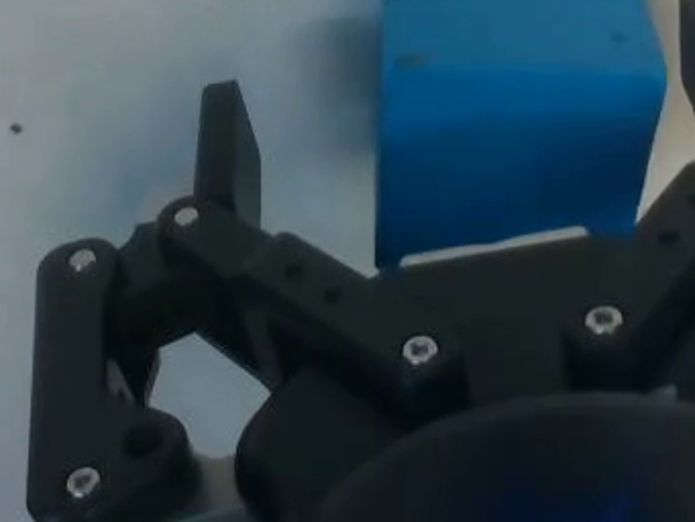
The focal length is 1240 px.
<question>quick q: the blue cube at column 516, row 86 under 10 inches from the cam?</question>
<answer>Yes</answer>
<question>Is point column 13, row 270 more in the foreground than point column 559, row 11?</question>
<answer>No</answer>
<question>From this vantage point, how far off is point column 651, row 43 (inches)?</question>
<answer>Approx. 8.6 inches</answer>
